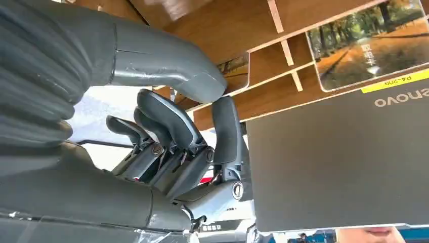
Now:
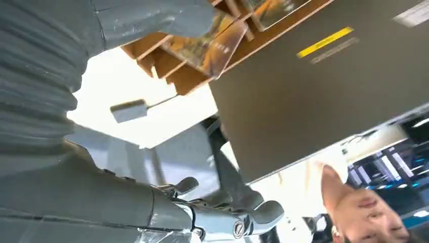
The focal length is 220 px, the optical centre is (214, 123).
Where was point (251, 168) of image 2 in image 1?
[267, 217]
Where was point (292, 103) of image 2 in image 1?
[334, 153]
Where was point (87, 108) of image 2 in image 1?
[116, 91]
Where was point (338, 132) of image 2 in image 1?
[382, 213]
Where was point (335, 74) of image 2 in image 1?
[401, 132]
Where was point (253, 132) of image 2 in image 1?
[279, 175]
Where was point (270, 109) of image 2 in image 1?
[306, 152]
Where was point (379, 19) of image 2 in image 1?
out of view
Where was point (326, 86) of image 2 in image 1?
[384, 145]
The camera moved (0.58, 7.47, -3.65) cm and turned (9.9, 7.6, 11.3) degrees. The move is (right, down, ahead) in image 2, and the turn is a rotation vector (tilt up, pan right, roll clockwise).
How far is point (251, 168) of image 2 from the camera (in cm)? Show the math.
Match in image 1: (267, 217)
Lens distortion: small
Without the rotation = (267, 217) rotated by (-9.9, -7.6, -11.3) degrees = (262, 252)
Disparity in y = 252 - 168 = 84 px
Pixels from centre = 252 - 123 = 129 px
Depth = (focal length * move down - pixels from centre * move ahead) / disparity = (220 * 7.47 - 129 * (-3.65)) / 84 = (1643.4 - (-470.85)) / 84 = 2114.25 / 84 = 25.2 cm
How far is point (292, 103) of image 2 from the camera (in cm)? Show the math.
Match in image 1: (334, 153)
Lens distortion: small
Without the rotation = (334, 153) rotated by (-9.9, -7.6, -11.3) degrees = (308, 169)
Disparity in y = 169 - 103 = 66 px
Pixels from centre = 169 - 123 = 46 px
Depth = (focal length * move down - pixels from centre * move ahead) / disparity = (220 * 7.47 - 46 * (-3.65)) / 66 = (1643.4 - (-167.9)) / 66 = 1811.3 / 66 = 27.4 cm
